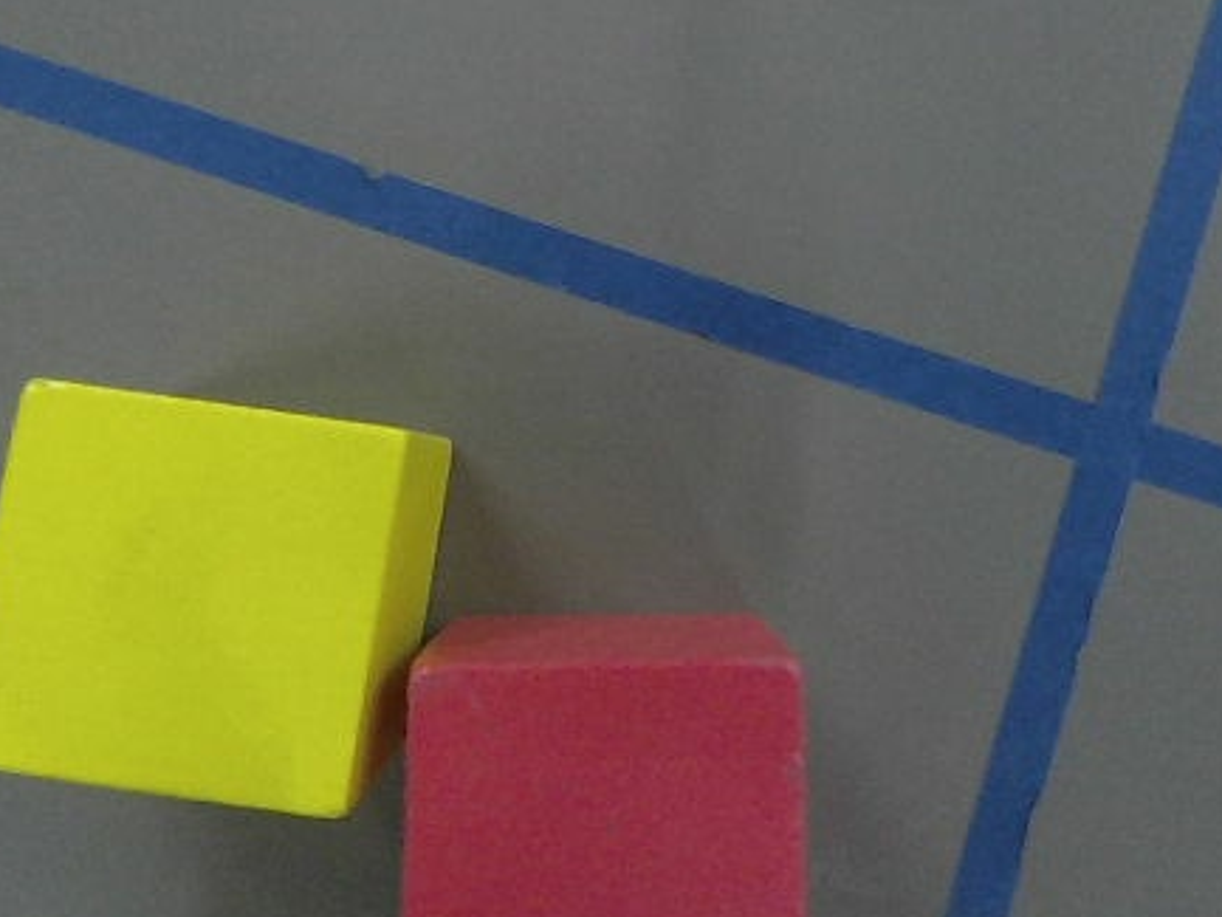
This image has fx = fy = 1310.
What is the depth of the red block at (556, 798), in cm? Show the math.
Real size ≈ 4.8 cm
Opposite edges: (407, 798), (802, 798)
Size in pixels = 802 - 407 = 395 px
Distance from the camera = focal length × real size / size in pixels = 1310 × 4.8 / 395 = 15.9 cm
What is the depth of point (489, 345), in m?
0.214
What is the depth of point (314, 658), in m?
0.163
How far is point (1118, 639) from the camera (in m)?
0.211
